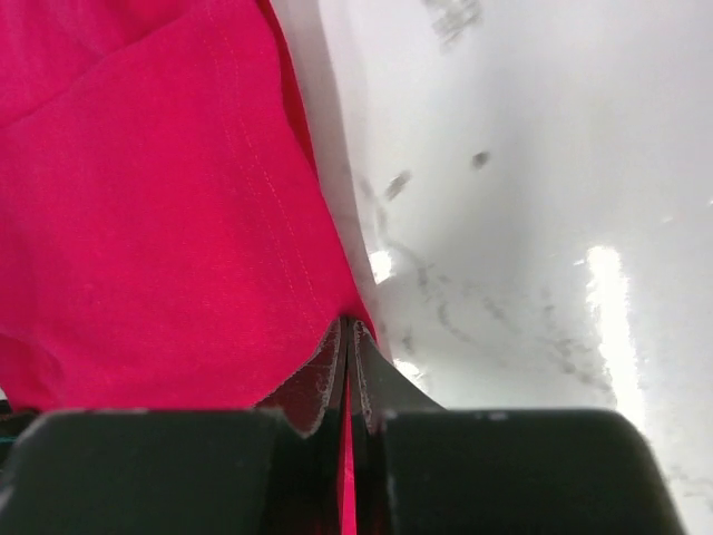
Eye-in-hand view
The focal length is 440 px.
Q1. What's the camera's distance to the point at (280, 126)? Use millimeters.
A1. 139 mm

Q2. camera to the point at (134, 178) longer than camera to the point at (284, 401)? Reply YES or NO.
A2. YES

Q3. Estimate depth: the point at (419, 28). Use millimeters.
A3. 123 mm

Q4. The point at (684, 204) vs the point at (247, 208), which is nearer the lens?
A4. the point at (684, 204)

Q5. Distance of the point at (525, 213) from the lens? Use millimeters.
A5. 126 mm

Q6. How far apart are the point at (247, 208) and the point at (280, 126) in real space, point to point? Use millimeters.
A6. 30 mm

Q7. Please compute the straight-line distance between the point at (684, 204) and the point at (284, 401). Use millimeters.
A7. 111 mm

